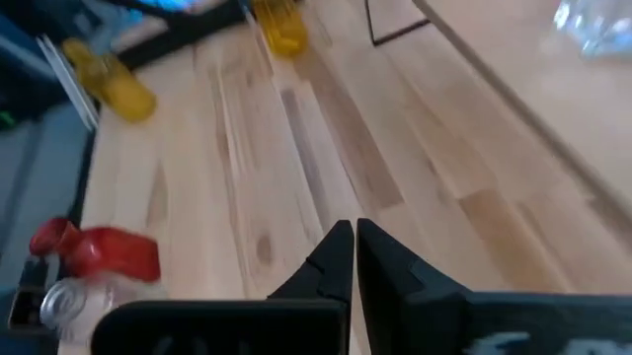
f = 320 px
Question: How wide does the yellow vase at (106, 79) measure, in mm? A rough figure will do.
Answer: 62

Question: Of the two, the yellow vase at (106, 79) and the red vase at (97, 249), which is closest to the camera?
Answer: red vase

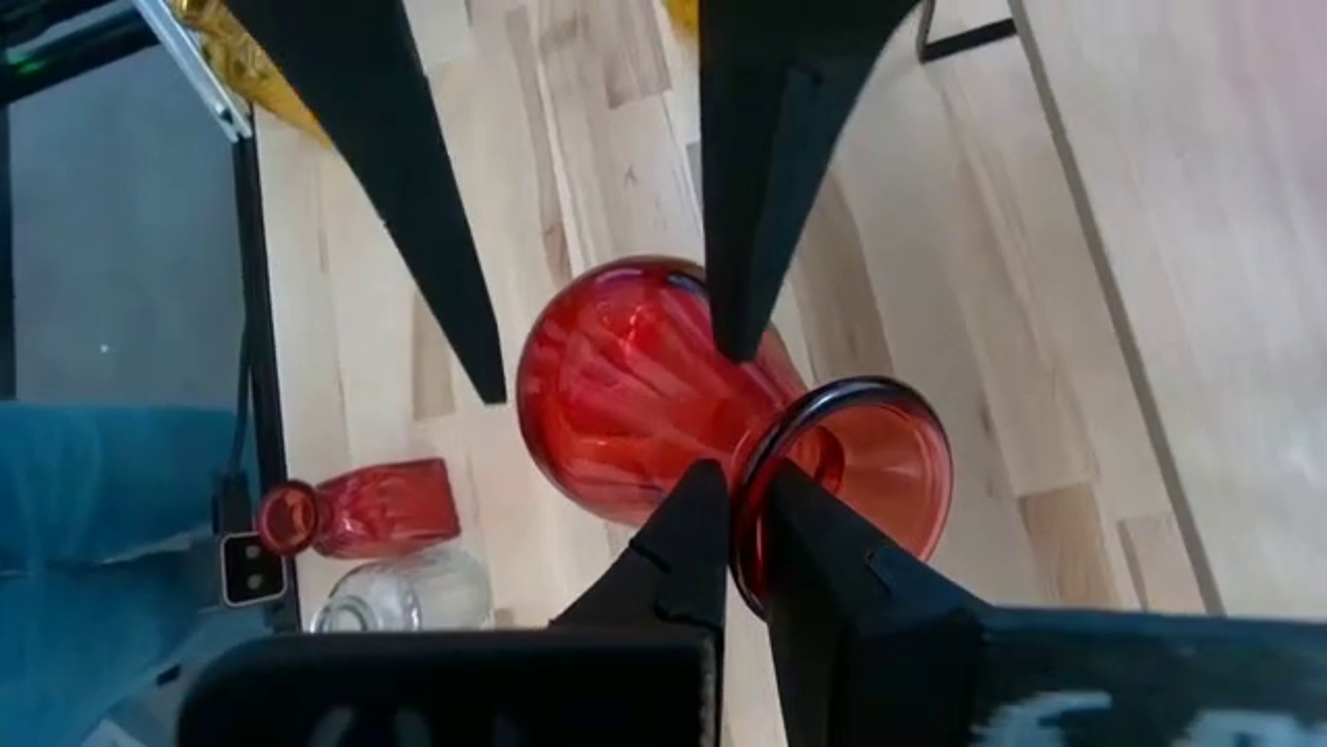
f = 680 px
Question: How wide does the red vase at (380, 511) measure, in mm? A rough figure will do.
Answer: 45

Question: Of the two, the red vase at (380, 511) and the vase lip at (859, 391), which is closest to the camera?
Answer: vase lip

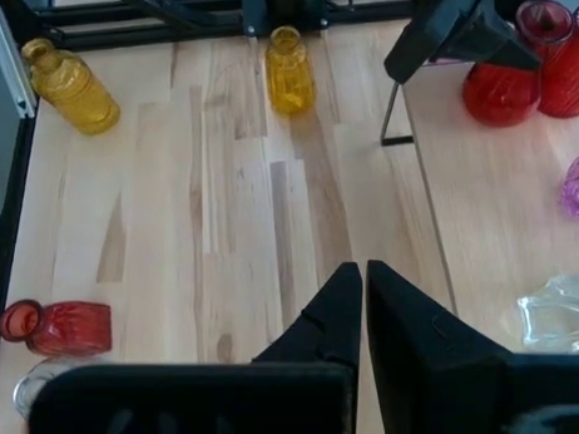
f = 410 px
Question: Of the two, the yellow vase at (68, 87) and the red vase at (65, 328), which is closest to the camera?
Answer: red vase

